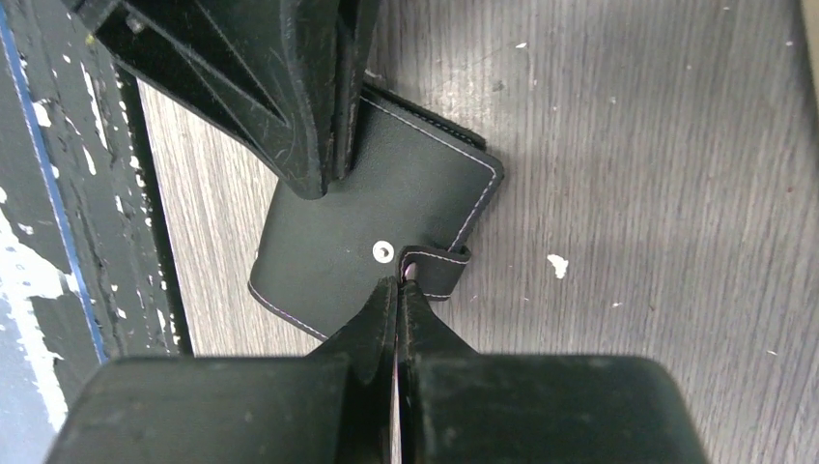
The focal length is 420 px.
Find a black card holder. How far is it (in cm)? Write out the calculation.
Location: (393, 217)
Edges: (318, 338), (425, 111)
Size in pixels = √((425 − 318)² + (338 − 111)²) = 251 px
Physical size ≈ 10.4 cm
Distance from the camera = focal length × physical size / size in pixels = 420 × 10.4 / 251 = 17.4 cm
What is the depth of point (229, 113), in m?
0.131
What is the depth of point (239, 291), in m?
0.214
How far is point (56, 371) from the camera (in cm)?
27.2
